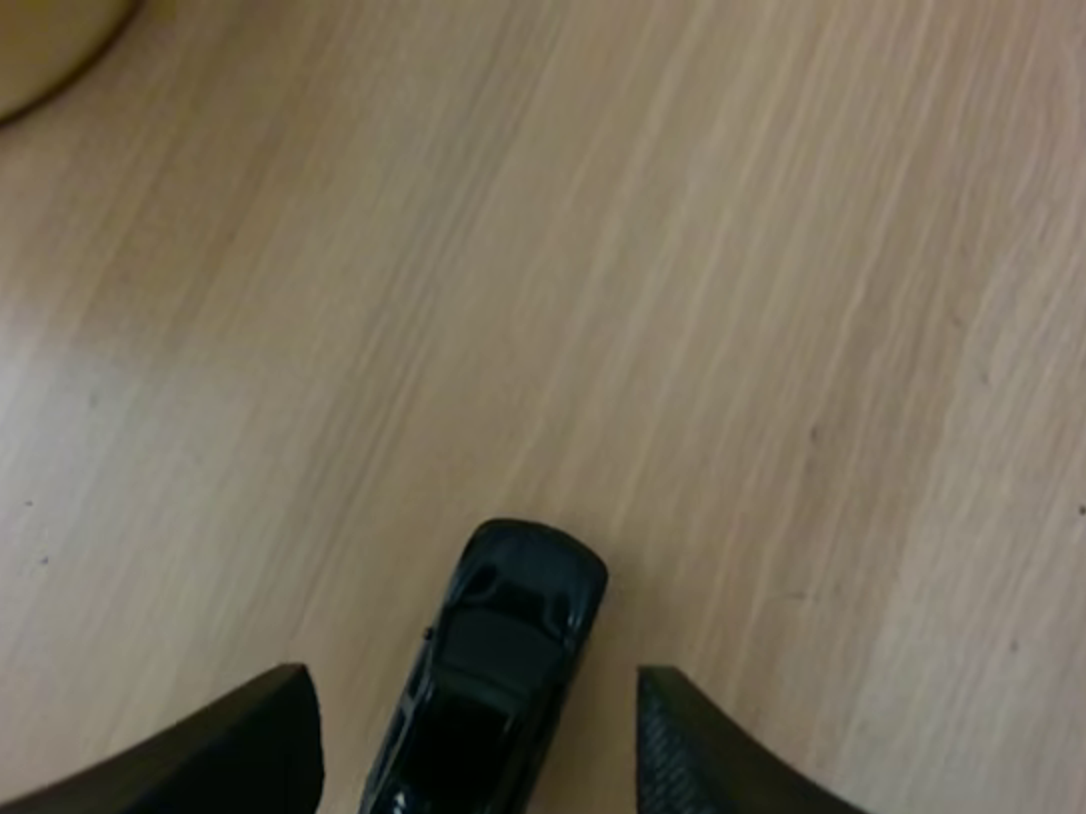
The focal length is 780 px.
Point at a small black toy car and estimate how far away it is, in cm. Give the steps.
Position in the image: (483, 731)
Edge pixels: (406, 686), (550, 741)
Apparent size = √((550 − 406)² + (741 − 686)²) = 154 px
Real size ≈ 2.8 cm
Distance from the camera = focal length × real size / apparent size = 780 × 2.8 / 154 = 14.2 cm
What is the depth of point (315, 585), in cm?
16.2
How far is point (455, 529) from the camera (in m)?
0.161
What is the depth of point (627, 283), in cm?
16.6
